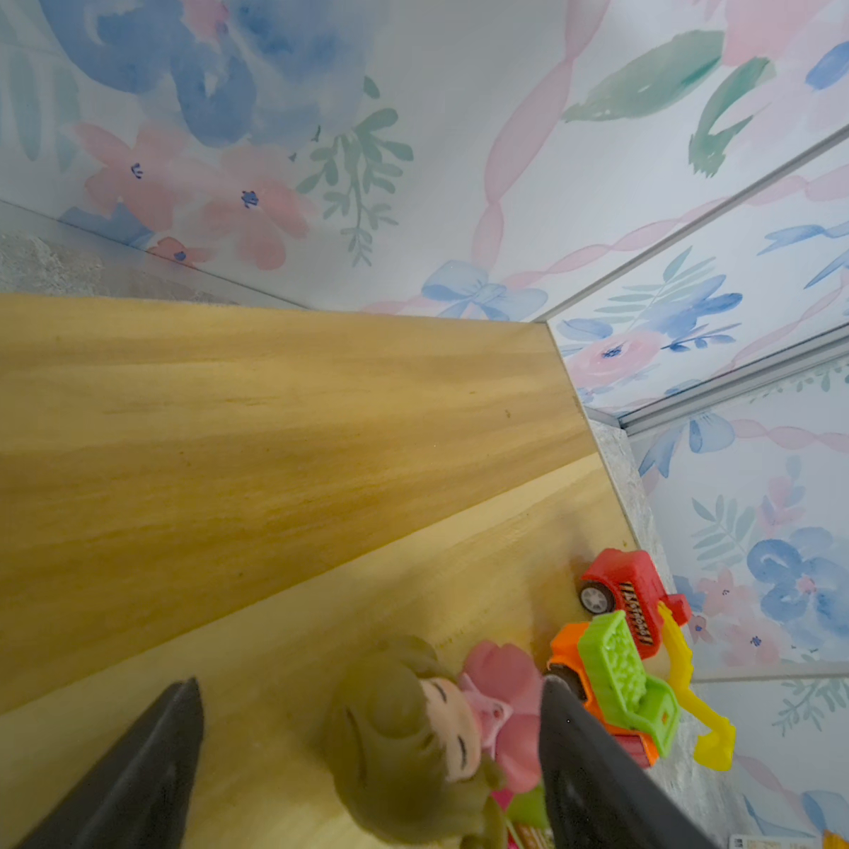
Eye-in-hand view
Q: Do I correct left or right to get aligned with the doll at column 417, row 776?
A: right
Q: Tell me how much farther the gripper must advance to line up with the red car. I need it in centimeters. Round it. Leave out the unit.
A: 9
